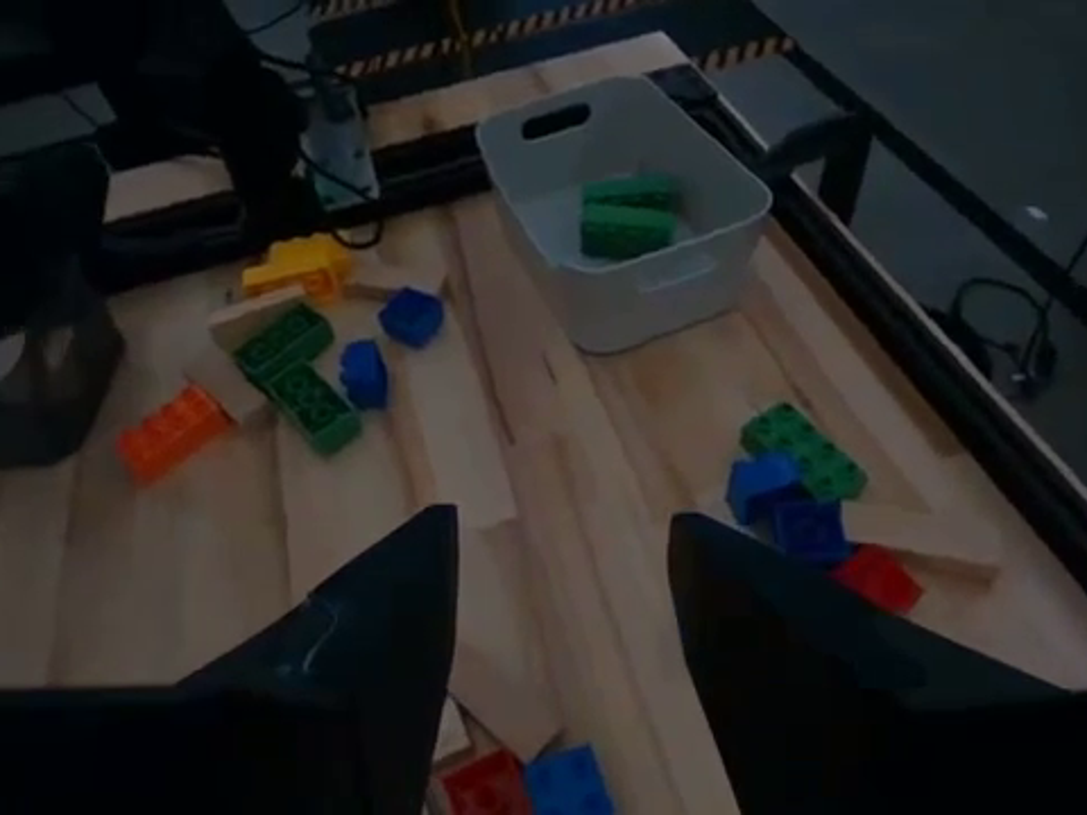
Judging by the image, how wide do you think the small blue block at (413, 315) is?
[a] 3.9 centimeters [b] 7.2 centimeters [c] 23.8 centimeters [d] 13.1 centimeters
[a]
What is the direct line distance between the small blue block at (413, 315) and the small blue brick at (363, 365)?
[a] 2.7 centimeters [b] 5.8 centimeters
[b]
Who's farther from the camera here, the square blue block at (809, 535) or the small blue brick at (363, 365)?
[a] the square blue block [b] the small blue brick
[b]
